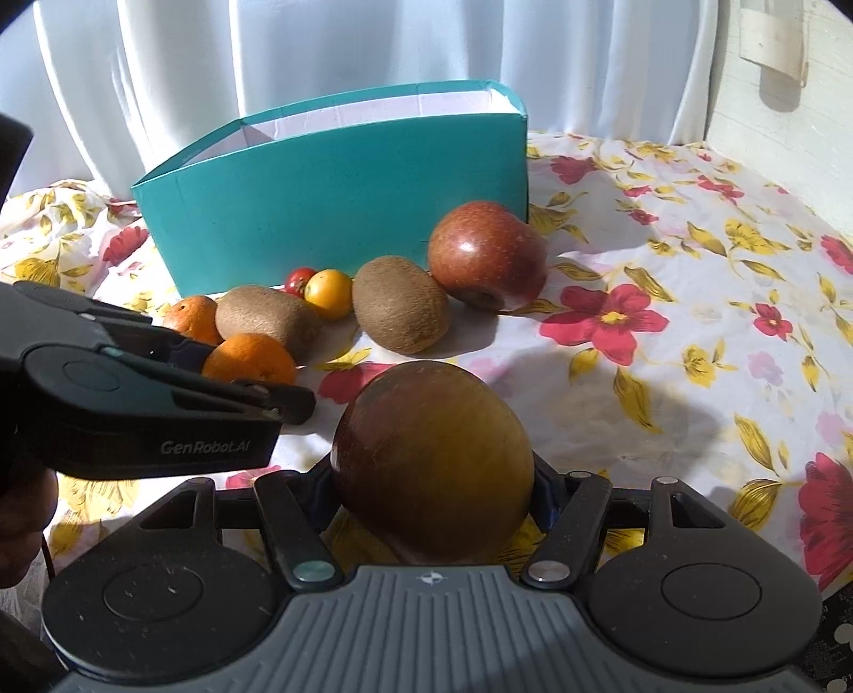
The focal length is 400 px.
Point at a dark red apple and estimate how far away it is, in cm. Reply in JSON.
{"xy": [433, 464], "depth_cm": 9.1}
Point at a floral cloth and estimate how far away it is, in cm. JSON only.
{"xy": [693, 298], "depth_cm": 23.1}
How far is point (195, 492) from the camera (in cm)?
7.8
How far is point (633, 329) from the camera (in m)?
0.214
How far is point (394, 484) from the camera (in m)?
0.091
